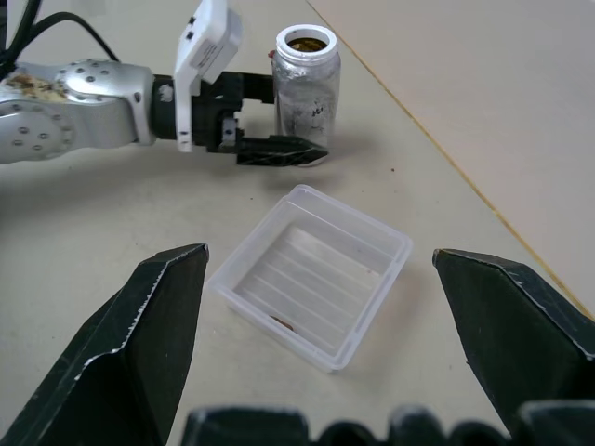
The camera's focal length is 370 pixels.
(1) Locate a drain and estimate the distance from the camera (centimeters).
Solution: not visible
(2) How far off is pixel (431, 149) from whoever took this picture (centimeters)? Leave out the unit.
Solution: 36.3
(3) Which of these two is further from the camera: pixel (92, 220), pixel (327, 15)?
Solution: pixel (327, 15)
